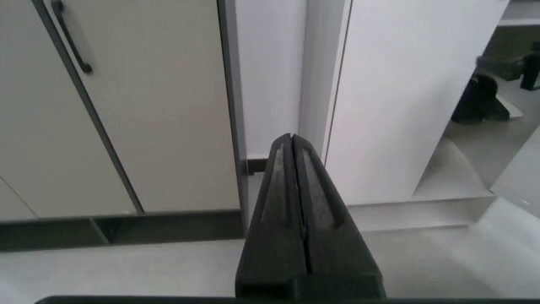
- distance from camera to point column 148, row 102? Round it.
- About 48 cm.
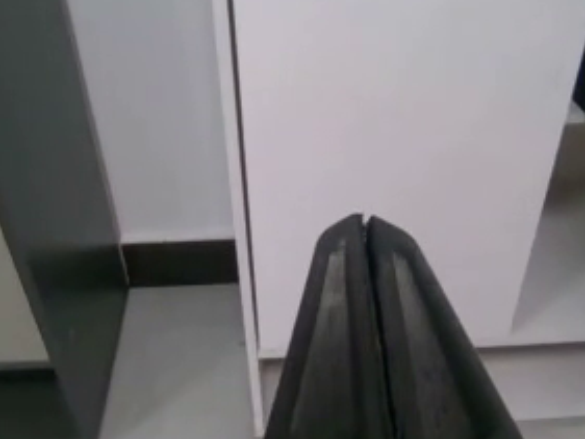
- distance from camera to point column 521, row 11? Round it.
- About 46 cm.
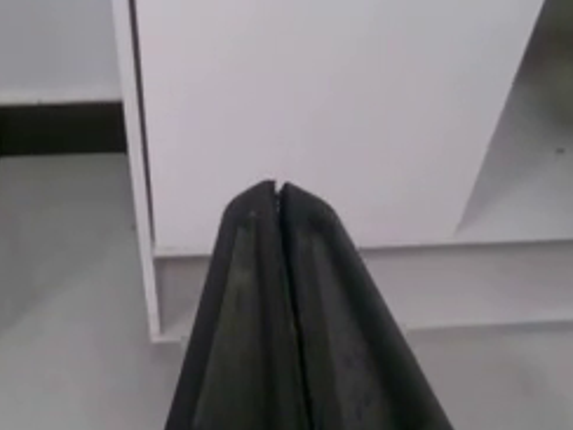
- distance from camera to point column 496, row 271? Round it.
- About 76 cm.
